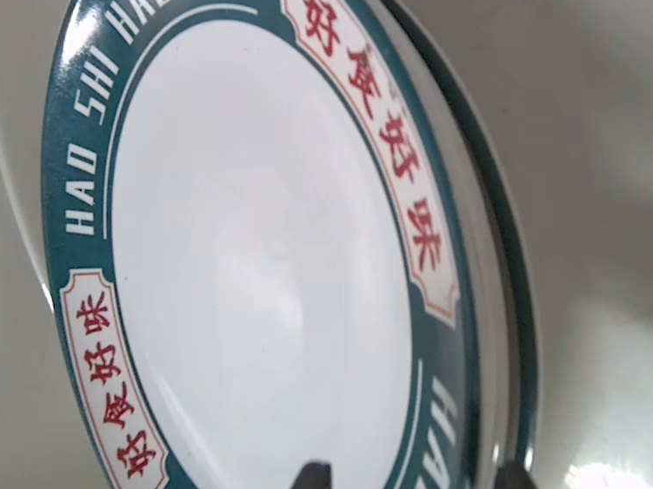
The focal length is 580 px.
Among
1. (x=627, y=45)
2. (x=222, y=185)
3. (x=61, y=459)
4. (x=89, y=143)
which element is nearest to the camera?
(x=627, y=45)

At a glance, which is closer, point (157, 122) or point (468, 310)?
point (468, 310)

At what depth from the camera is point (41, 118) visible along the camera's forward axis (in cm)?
22.8

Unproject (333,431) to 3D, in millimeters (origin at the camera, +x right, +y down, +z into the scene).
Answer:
(3, 41, 151)

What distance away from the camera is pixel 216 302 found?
0.181 m

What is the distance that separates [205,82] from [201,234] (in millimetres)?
43

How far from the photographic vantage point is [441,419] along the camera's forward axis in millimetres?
112

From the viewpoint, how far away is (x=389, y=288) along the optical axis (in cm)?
12.9

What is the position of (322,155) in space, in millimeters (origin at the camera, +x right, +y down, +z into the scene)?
(0, -20, 136)

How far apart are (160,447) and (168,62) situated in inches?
4.47

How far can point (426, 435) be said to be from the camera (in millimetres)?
117

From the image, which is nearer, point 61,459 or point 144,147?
point 144,147

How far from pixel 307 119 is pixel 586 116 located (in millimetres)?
63

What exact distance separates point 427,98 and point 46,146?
0.507 feet

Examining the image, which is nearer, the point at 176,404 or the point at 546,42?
the point at 546,42

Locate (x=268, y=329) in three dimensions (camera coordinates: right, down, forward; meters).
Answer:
(-0.014, 0.020, 0.165)

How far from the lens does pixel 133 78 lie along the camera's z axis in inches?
7.00

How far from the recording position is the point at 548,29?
108 mm

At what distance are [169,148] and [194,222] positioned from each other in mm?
22

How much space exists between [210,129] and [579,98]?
0.324 feet

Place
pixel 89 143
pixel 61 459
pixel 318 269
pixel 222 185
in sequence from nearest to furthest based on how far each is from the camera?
pixel 318 269, pixel 222 185, pixel 89 143, pixel 61 459

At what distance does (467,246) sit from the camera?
0.100m

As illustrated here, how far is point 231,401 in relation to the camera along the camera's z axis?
0.183 meters
